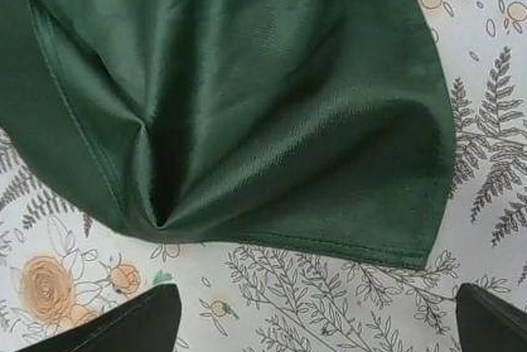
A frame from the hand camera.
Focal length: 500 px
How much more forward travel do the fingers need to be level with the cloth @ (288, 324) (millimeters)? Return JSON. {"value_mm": 36}
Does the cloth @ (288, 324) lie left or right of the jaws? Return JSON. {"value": "left"}
